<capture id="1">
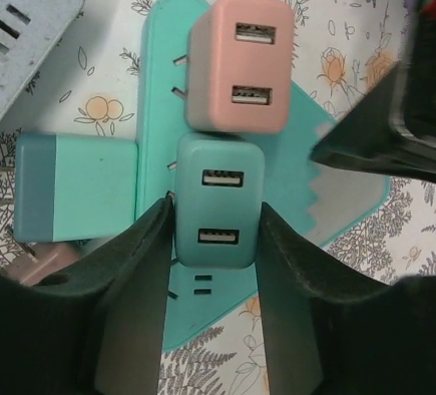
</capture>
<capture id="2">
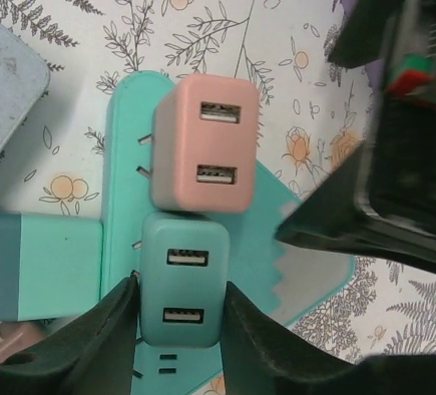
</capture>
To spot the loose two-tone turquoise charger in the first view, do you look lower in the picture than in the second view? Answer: no
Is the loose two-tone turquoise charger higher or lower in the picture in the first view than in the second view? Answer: higher
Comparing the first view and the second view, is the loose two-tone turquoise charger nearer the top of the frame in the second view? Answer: no
